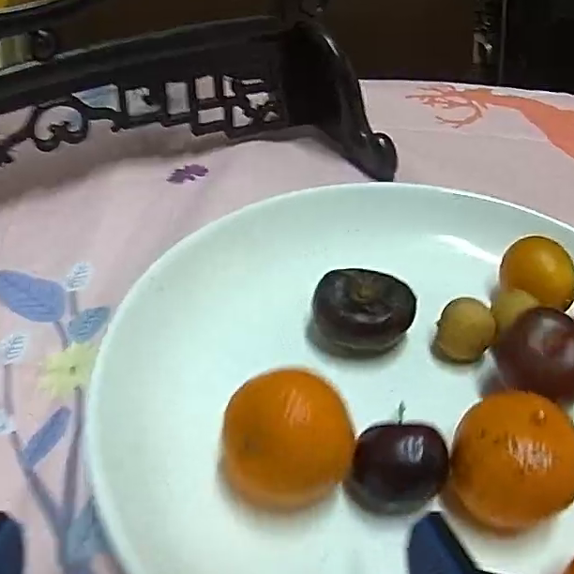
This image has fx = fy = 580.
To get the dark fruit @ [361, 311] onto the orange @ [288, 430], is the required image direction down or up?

down

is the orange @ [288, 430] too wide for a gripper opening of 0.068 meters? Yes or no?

no

